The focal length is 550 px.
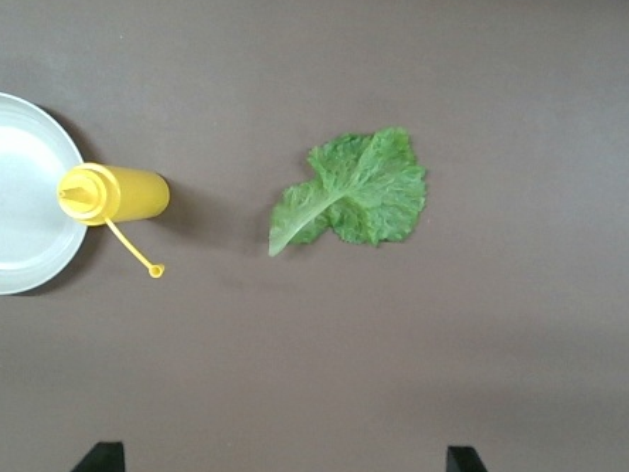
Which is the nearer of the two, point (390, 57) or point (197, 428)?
point (390, 57)

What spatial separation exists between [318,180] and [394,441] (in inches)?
11.34

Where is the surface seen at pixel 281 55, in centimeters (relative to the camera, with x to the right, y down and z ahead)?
(-3.2, -17.6, 54.5)

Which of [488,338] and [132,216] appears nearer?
[132,216]

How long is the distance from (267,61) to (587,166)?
336 mm

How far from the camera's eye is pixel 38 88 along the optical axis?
1.822 ft

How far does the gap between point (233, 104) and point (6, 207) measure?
9.98 inches

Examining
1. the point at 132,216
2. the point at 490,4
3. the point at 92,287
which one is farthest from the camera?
the point at 92,287

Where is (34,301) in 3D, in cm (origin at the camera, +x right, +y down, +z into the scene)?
(-29.3, 6.9, 57.5)

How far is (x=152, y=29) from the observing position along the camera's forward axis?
0.547 m

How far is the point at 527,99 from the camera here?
54.1 cm

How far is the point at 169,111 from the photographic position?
553 mm

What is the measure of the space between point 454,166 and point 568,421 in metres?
0.298

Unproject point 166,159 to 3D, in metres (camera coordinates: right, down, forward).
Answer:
(-0.149, -0.076, 0.558)

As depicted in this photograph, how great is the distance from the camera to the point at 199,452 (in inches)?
23.00

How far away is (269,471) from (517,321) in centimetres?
30.9

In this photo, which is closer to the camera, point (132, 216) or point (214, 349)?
point (132, 216)

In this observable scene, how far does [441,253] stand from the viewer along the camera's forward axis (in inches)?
21.96

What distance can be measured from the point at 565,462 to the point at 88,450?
51.7 centimetres

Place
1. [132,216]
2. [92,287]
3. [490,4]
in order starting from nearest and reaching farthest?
[132,216] < [490,4] < [92,287]

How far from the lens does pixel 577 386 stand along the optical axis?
0.564 metres

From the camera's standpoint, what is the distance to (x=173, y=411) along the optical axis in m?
0.581

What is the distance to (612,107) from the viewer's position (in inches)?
21.21
